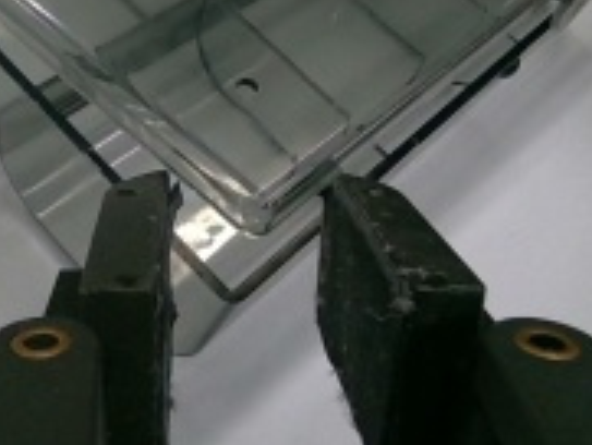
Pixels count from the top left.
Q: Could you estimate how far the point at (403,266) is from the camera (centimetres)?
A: 7.8 centimeters
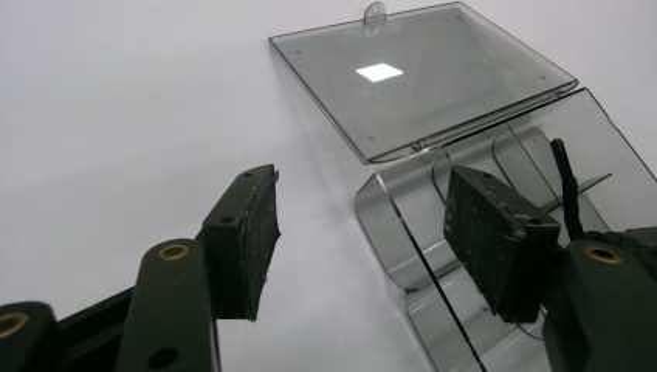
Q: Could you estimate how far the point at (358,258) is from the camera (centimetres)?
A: 19.5 centimeters
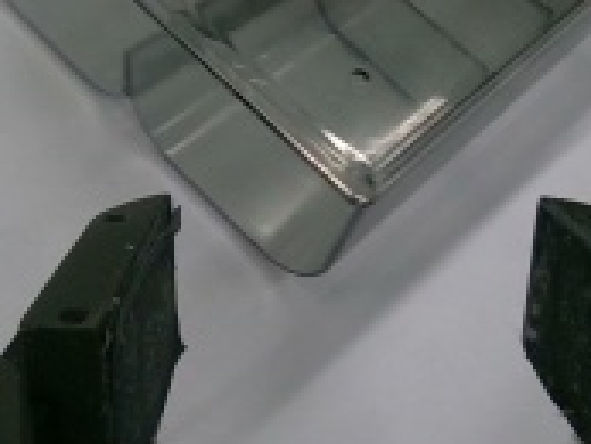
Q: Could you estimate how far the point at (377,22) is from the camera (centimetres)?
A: 20.5 centimeters
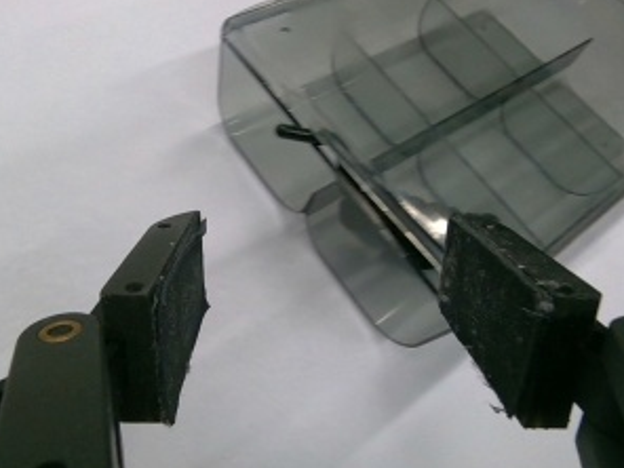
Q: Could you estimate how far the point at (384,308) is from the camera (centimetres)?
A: 16.2 centimeters
